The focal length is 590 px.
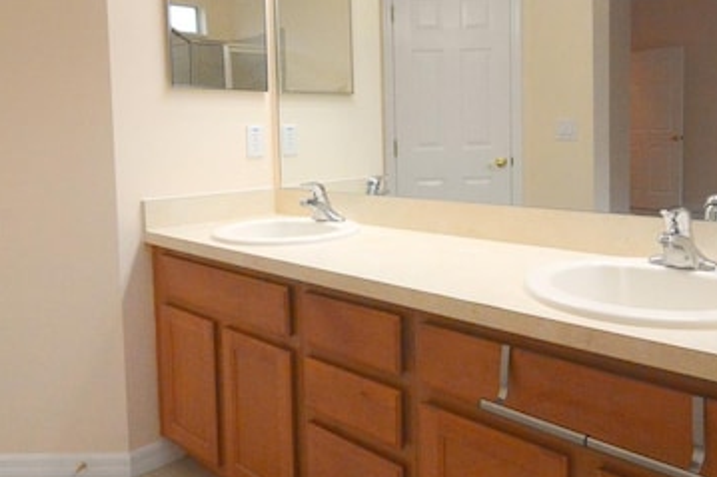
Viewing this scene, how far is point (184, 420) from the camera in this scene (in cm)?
195

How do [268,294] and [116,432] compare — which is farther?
[116,432]

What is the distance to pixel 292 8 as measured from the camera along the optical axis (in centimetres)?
213

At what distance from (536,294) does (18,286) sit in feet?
5.45

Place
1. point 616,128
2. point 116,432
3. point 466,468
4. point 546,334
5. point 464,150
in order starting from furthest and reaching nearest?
point 116,432 > point 464,150 > point 616,128 > point 466,468 > point 546,334

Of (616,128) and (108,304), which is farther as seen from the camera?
(108,304)

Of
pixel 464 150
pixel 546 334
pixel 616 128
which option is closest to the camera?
pixel 546 334

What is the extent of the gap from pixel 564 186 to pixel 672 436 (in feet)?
2.51

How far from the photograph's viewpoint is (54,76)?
182cm

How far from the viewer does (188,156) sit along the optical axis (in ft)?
6.63

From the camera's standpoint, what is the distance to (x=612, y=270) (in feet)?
4.14

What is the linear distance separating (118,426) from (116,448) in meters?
0.07

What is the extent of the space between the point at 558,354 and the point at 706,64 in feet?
2.72

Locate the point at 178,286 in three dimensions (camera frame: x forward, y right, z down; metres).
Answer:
(1.88, -0.55, 0.14)

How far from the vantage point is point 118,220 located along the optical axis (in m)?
1.89

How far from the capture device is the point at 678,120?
1.38 metres

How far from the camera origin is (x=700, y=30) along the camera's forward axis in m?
1.31

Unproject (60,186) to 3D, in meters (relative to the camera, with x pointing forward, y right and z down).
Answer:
(1.88, -0.93, -0.17)

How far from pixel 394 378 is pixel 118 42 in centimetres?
132

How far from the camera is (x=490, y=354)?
1.08m

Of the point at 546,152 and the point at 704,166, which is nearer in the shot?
the point at 704,166

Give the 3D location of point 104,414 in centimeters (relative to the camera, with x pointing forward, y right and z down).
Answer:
(203, -81, 55)

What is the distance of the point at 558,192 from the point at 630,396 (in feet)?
2.35
